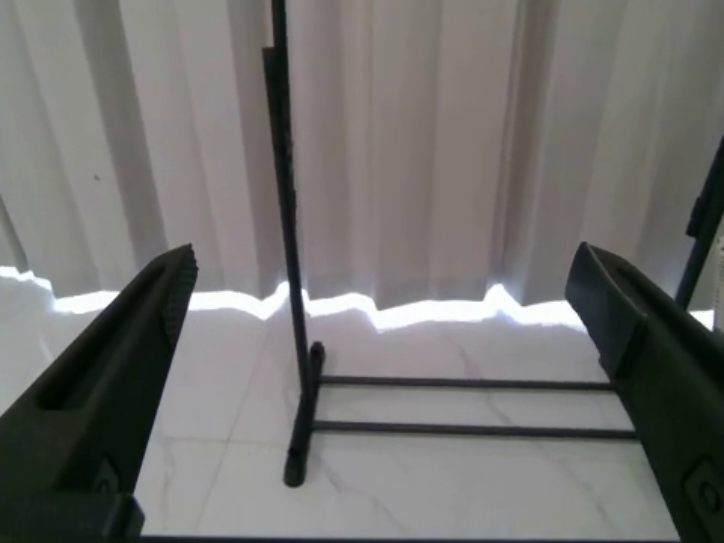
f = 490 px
### Which is farther out, the spot at x=329, y=420 or the spot at x=493, y=349?
spot at x=493, y=349

### Does the spot at x=501, y=498 sit beyond the 0.5 m mark from the camera? Write 1 for yes and 0 for no.
1

### Find the depth of the spot at x=426, y=430. In m, please. Digits only.
1.05

### Quick check: how far is the spot at x=426, y=430 from the spot at x=220, y=368 in m? Digits only.
0.52

### Estimate the distance from the camera to the spot at x=219, y=335. In m, please. Digits only.
1.31

### Please tell me the depth of the spot at x=220, y=368 as seen from the camera. In m, please. Digits only.
1.21

### Find the distance between the spot at x=513, y=379 and the camera. In m, please. Digits only.
1.20

